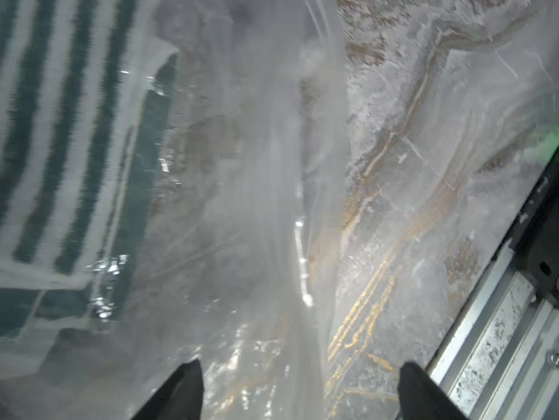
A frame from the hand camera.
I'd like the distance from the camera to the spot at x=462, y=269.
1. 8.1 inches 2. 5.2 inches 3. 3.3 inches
1
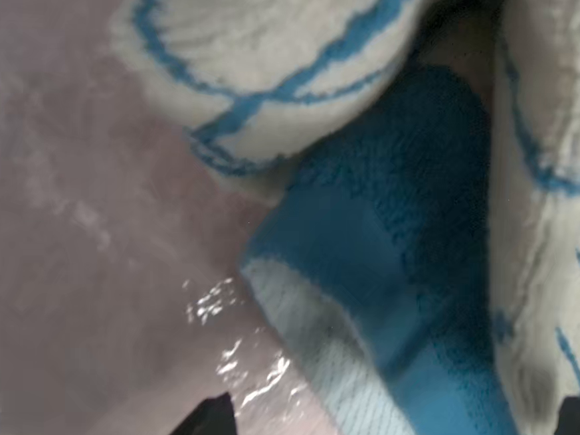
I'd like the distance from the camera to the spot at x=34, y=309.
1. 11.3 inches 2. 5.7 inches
2
